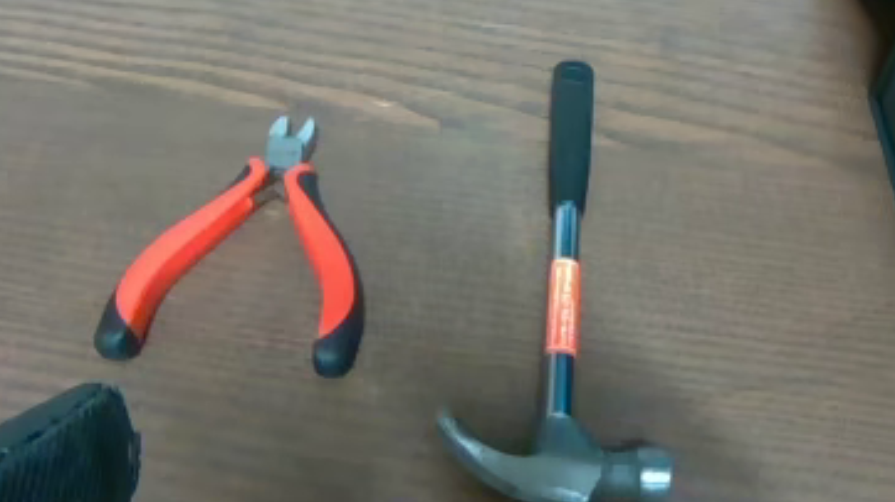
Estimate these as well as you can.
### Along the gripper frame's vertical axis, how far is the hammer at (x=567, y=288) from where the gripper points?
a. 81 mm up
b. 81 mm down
b. 81 mm down

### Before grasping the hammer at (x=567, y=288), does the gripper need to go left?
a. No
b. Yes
a. No

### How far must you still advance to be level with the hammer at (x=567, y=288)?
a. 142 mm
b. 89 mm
a. 142 mm

